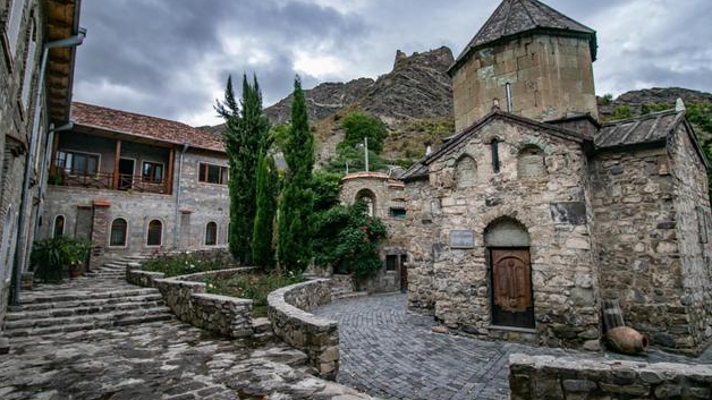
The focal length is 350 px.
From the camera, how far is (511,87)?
995 cm

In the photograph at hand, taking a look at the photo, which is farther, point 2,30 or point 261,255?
point 261,255

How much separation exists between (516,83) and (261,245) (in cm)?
1034

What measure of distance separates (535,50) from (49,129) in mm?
16034

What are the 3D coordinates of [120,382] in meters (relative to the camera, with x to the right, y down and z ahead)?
(-3.01, 2.33, 4.64)

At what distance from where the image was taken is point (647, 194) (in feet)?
24.1

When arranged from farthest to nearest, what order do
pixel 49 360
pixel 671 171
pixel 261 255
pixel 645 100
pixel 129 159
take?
pixel 645 100 > pixel 129 159 > pixel 261 255 > pixel 671 171 > pixel 49 360

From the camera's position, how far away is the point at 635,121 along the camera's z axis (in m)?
8.41

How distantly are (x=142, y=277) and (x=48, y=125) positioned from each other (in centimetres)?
630

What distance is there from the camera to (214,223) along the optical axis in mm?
20296

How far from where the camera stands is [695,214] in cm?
835

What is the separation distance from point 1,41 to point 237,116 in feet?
39.7

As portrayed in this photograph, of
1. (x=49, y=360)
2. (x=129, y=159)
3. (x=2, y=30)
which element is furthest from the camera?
(x=129, y=159)

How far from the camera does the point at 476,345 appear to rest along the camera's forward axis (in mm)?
7590

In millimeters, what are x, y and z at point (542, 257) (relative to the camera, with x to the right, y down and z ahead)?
(4068, 1252, 7490)

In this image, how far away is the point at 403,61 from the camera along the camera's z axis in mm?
64677

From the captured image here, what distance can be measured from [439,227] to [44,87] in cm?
1095

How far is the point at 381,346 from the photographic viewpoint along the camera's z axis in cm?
732

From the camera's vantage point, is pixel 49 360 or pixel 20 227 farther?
pixel 20 227

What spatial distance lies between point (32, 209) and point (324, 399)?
41.1 feet

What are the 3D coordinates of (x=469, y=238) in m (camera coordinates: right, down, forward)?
(2.82, 0.94, 8.52)

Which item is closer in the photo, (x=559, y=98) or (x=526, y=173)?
(x=526, y=173)

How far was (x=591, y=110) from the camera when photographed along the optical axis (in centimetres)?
944
